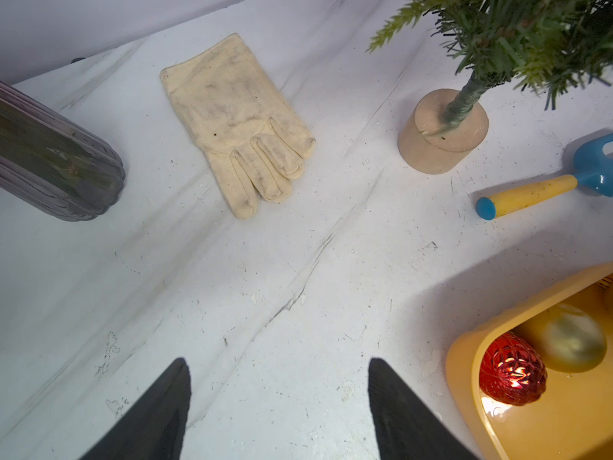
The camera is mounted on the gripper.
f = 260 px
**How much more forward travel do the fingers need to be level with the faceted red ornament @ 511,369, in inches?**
about 3.2 in

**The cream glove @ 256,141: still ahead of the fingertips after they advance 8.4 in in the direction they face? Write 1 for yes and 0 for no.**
1

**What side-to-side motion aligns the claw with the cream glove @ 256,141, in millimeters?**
left: 34 mm

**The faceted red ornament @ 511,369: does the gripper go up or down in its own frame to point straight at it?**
down

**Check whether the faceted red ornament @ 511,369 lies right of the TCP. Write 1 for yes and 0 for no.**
1

